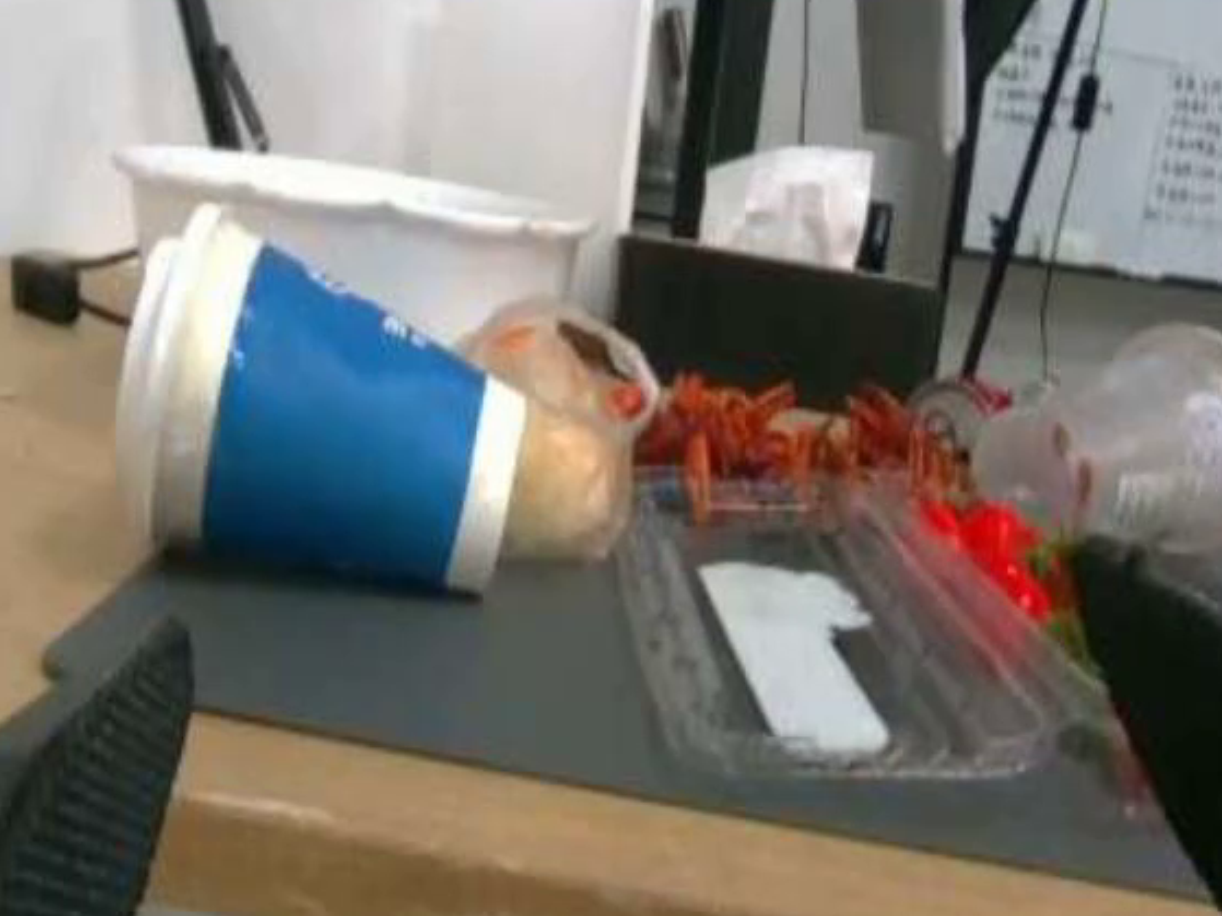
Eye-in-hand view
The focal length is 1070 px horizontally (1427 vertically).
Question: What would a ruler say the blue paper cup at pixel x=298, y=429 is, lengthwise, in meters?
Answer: That's around 0.122 m.

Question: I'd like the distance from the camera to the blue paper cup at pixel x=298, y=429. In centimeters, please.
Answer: 32.6 cm or so.

